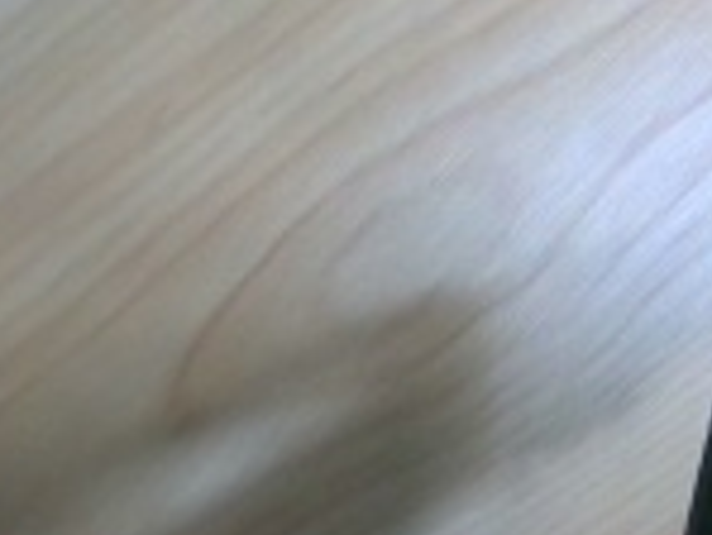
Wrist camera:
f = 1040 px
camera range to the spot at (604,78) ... 13.0 cm
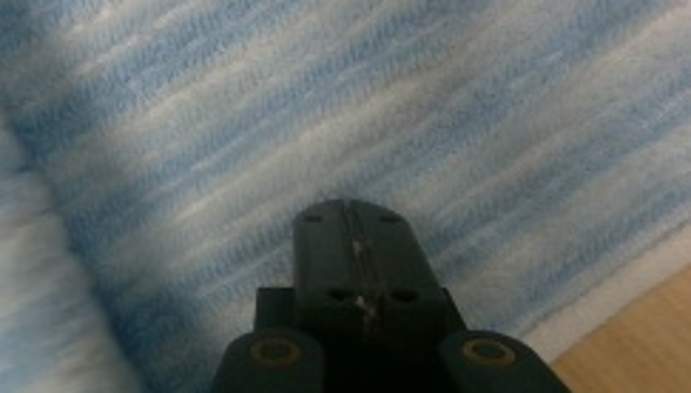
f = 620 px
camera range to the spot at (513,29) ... 11.5 cm
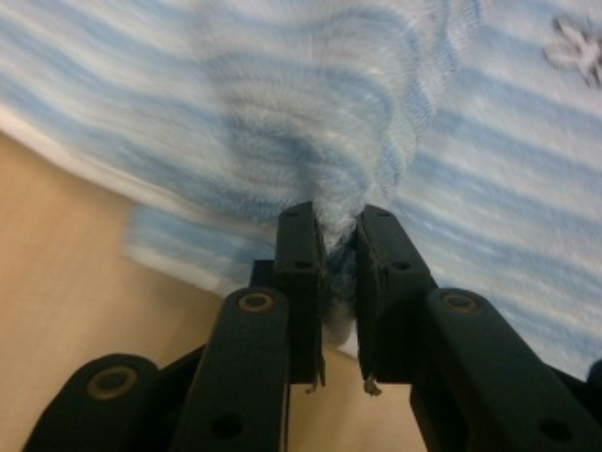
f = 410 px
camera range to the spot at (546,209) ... 13.6 cm
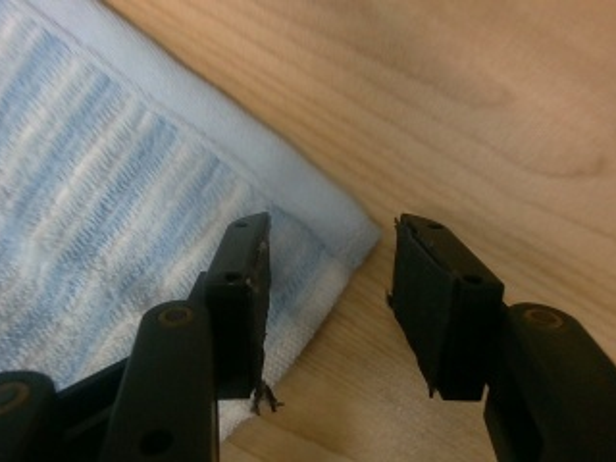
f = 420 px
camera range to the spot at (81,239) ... 11.6 cm
